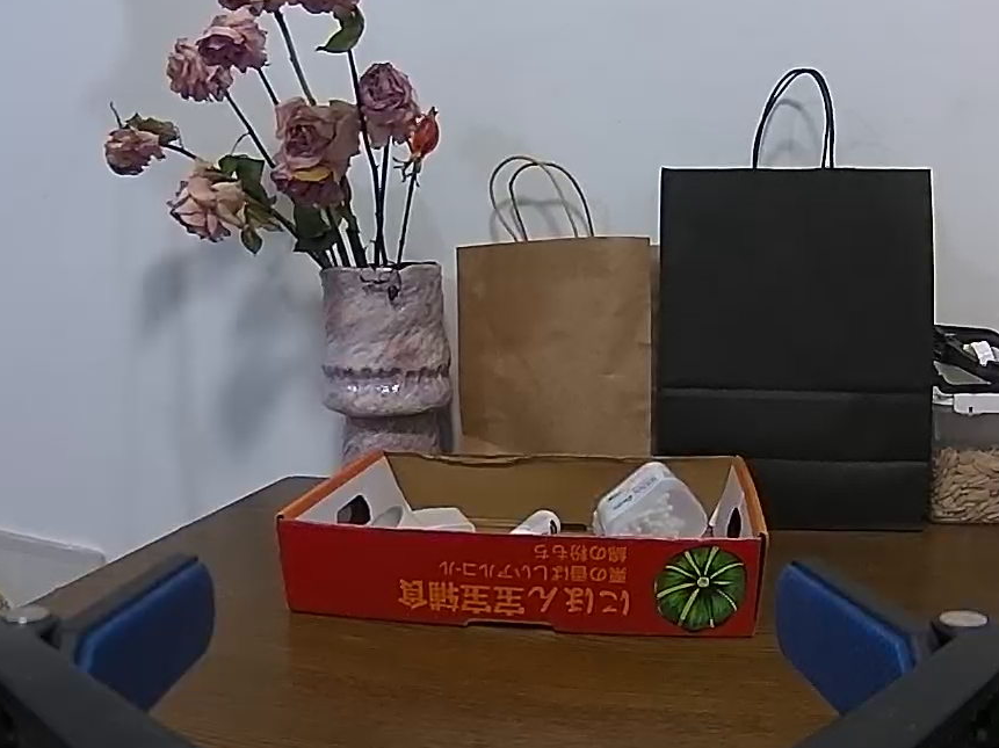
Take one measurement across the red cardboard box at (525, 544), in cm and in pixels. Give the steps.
True span ≈ 32.6 cm
Edge pixels: (278, 542), (764, 547)
Span in the image = √((764 − 278)² + (547 − 542)²) = 486 px
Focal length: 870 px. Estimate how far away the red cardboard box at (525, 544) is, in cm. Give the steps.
Depth = focal length × true span / span in the image = 870 × 32.6 / 486 = 58.4 cm
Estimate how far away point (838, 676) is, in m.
0.106
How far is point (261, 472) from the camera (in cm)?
103.8
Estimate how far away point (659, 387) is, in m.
0.776
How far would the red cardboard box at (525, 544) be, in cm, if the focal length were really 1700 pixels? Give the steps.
Depth = focal length × true span / span in the image = 1700 × 32.6 / 486 = 114.0 cm
